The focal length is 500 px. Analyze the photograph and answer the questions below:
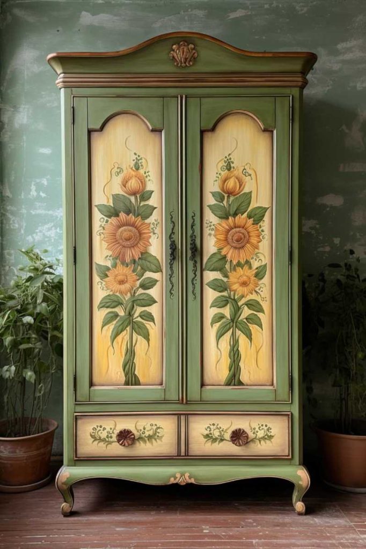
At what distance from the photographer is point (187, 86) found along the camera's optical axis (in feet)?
8.15

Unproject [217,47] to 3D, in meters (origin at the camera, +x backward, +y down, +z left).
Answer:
(-2.46, -1.11, -0.17)

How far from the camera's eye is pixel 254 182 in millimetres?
2518

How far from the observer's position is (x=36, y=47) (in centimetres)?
320

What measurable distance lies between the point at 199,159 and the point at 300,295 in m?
0.86

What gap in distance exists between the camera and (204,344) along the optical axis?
2.55 meters

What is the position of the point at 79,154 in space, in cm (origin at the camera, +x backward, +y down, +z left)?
(-250, -60, 51)

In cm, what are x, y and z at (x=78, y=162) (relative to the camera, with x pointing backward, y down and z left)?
(-250, -56, 52)

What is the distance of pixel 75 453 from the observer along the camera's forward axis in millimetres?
2521

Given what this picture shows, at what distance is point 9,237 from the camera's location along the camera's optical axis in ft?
10.6

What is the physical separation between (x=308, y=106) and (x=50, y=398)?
8.12ft

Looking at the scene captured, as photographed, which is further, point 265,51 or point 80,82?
point 265,51

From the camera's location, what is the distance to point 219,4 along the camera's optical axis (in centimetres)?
318

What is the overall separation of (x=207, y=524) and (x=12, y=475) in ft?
3.77

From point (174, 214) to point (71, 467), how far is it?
1.37m

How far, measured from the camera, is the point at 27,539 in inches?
91.6

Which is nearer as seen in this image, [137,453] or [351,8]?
[137,453]

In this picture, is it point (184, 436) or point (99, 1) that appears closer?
point (184, 436)

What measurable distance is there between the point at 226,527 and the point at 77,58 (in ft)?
7.78

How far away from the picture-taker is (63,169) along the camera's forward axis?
251 cm

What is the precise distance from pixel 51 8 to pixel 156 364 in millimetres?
2336
